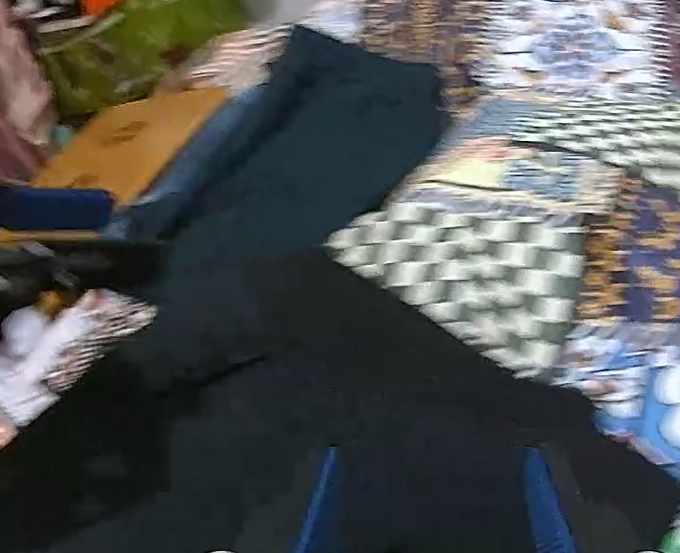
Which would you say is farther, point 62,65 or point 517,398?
point 62,65

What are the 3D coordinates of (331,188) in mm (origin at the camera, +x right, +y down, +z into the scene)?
(-8, -75, 472)

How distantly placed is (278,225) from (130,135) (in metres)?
0.516

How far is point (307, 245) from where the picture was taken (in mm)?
402

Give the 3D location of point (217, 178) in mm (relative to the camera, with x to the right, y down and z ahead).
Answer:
(-117, -92, 513)

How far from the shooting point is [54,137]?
164.0 cm

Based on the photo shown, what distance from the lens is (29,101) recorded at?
5.256 feet

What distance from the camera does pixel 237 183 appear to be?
19.94 inches

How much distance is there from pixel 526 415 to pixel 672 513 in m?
0.070

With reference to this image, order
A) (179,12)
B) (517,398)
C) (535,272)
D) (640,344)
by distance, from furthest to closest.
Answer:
(179,12) > (535,272) > (640,344) > (517,398)

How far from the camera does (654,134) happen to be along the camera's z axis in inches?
13.66

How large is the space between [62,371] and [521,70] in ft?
1.765

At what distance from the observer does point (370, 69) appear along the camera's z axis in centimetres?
54.2

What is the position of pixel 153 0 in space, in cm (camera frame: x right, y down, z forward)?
(-54.8, -77.4, 137.9)

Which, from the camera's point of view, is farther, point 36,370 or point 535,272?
point 36,370

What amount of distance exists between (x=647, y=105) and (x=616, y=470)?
1.213 feet

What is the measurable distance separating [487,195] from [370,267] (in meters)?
0.084

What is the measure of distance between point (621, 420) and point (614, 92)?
1.260ft

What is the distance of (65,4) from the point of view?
4.469 ft

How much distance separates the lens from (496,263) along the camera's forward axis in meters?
0.307

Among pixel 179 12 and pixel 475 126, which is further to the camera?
pixel 179 12

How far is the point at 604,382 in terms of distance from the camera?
0.240 metres

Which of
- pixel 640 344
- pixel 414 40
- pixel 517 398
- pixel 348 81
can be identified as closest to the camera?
pixel 517 398
